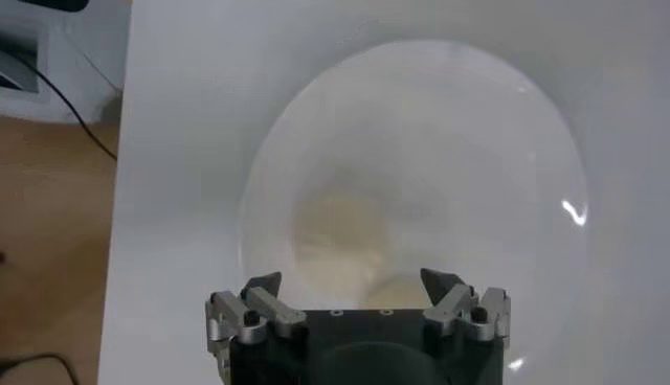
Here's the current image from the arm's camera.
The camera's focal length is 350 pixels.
the point at (568, 369) depth estimate (mm): 355
the point at (304, 107)–the point at (568, 369) distance (mm): 376
the point at (342, 153) depth (mm): 284
farther of the point at (575, 82) and the point at (304, 107): point at (575, 82)
